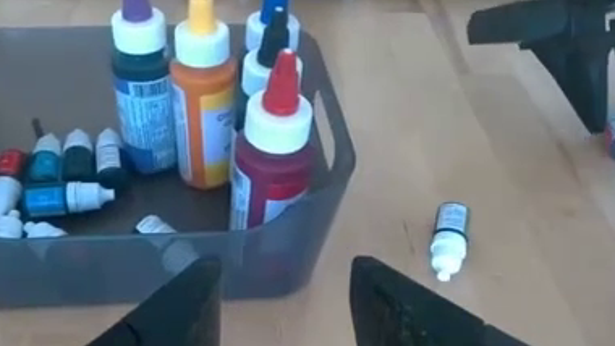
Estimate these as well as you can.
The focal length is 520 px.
Tell me whether the white cap at pixel (139, 37) is above or below the gripper axis in the wrist view, and how far. Use m. The end-effector-frame vertical offset from the gripper line to the white cap at pixel (139, 37) comes out to 0.04 m up.
Tell me whether the dark grey tray at pixel (21, 73) is above or below the gripper axis in the wrist view, and how far. Use m. The end-effector-frame vertical offset from the gripper line to the dark grey tray at pixel (21, 73) comes out to 0.02 m up.
State the lateral offset of the white cap at pixel (139, 37) with respect to the gripper tips. Use m. With respect to the gripper tips, the lateral displacement of the white cap at pixel (139, 37) is 0.06 m left.
Camera view: the small white-capped bottle at pixel (449, 246) left or right of the gripper? The small white-capped bottle at pixel (449, 246) lies to the gripper's right.
sideways move needed to align with the dark grey tray at pixel (21, 73) (m)? Lining my fingers up with the dark grey tray at pixel (21, 73) takes a sideways move of 0.14 m left.
Is the small red-labelled bottle at pixel (272, 146) less than 0.054 m from where the fingers end? No
how far is the white cap at pixel (139, 37) in front of gripper along the direction its pointing
Use m. The approach-axis offset between the TCP and the white cap at pixel (139, 37) is 0.17 m.
Along the viewing direction, how far away is the small white-capped bottle at pixel (449, 246) (m)? Looking through the camera, the small white-capped bottle at pixel (449, 246) is about 0.27 m away.
